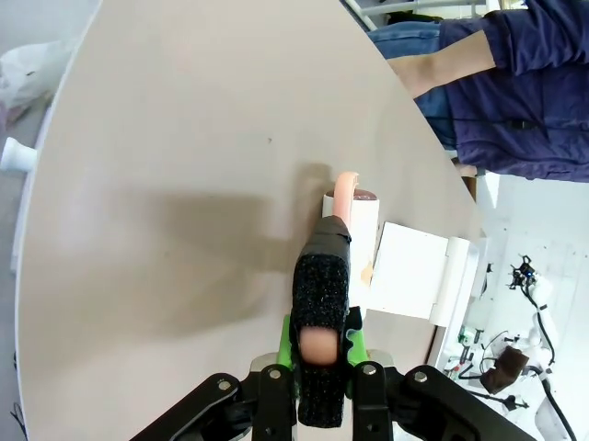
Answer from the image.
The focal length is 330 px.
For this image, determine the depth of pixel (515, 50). 15.4 inches
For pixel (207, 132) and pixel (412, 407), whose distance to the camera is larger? pixel (207, 132)
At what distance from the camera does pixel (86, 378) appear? 5.3 inches
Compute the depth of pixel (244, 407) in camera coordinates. 3.6 inches
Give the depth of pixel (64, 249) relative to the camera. 4.9 inches
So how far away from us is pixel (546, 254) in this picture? 118.6 inches
